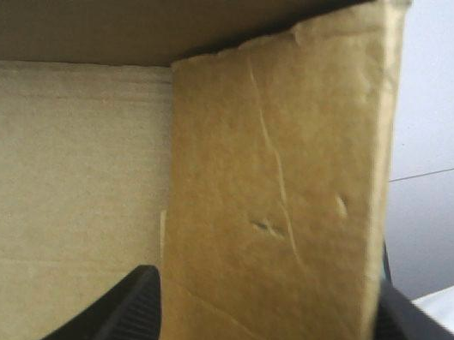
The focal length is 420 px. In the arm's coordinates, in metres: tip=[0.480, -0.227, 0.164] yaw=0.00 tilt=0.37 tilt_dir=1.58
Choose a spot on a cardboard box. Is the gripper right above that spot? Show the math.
Cardboard box: at (282, 116)
Where the gripper would land: (255, 296)
Gap right in the image ≈ 0.006 m
Gap up in the image ≈ 0.051 m
Image right, in the arm's axes = (cos(yaw), sin(yaw)) = (cos(0.00), sin(0.00)) = (1.000, 0.000)
Image up, in the arm's axes = (-sin(yaw), cos(yaw)) = (0.000, 1.000)
Move = gap right × image right + gap up × image up = 0.006 × (1.000, 0.000) + 0.051 × (0.000, 1.000) = (0.006, 0.051) m
Goal = tip + move = (0.480, -0.227) + (0.006, 0.051) = (0.486, -0.176) m
Distance to move = √(0.006² + 0.051²) = 0.051 m
Lined up (within 0.02 m)? 0.051 ≥ 0.02, so no
